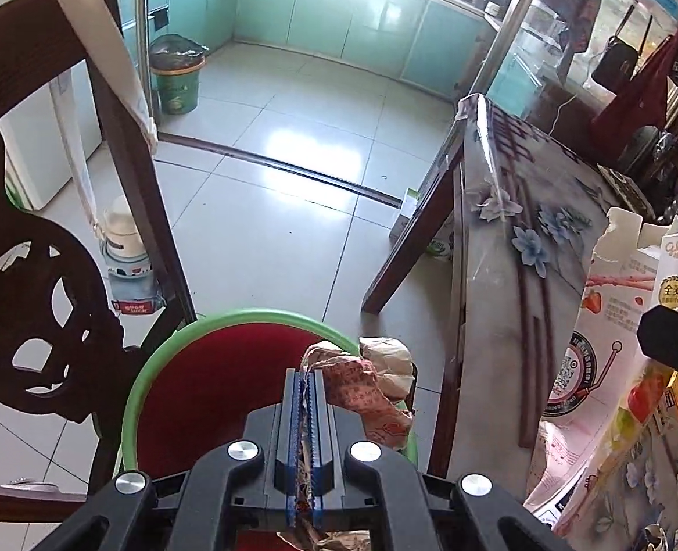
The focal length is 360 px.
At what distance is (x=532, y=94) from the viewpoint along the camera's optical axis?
964mm

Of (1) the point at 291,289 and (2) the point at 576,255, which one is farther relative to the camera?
(1) the point at 291,289

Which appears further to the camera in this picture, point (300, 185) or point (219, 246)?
point (300, 185)

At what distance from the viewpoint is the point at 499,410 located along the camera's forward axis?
239 mm

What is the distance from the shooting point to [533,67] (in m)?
0.882

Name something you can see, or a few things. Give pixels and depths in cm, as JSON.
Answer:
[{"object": "green-rimmed red bin", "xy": [181, 396], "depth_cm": 31.5}, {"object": "crumpled wrapper", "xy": [350, 390], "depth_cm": 12.0}]

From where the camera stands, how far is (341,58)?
223.5 centimetres

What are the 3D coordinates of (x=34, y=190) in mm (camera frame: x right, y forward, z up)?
(-1132, 956, 344)

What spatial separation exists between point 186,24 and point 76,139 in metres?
1.923

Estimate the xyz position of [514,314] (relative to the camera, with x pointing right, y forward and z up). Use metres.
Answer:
(0.157, 0.290, -0.033)

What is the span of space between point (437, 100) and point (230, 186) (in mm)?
1735

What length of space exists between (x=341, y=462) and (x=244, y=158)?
1.506 metres

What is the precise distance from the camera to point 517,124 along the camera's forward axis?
1.812ft

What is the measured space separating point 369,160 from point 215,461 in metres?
1.657

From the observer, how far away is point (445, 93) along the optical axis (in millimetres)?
2227

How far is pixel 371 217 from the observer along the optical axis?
139.4cm

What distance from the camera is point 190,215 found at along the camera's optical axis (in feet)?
3.906

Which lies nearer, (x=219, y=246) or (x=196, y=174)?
(x=219, y=246)
